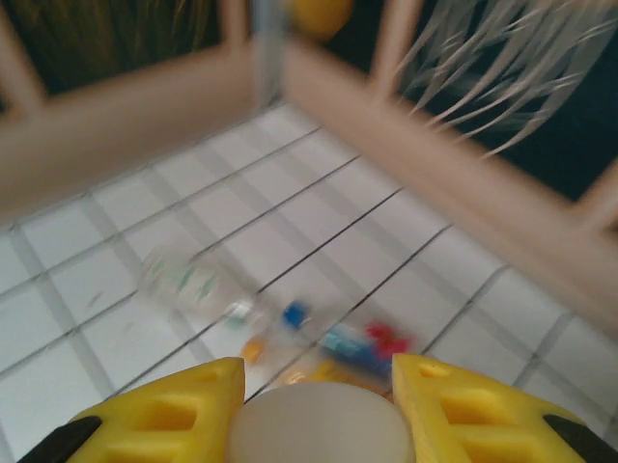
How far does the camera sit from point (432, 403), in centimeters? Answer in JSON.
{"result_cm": 6.6}
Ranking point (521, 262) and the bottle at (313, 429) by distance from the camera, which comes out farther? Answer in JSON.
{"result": "point (521, 262)"}
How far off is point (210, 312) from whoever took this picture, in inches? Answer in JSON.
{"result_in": 17.3}
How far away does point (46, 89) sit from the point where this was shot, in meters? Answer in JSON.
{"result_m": 0.529}
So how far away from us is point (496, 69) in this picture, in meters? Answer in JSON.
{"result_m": 0.466}
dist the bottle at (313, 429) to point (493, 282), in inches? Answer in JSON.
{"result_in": 21.1}
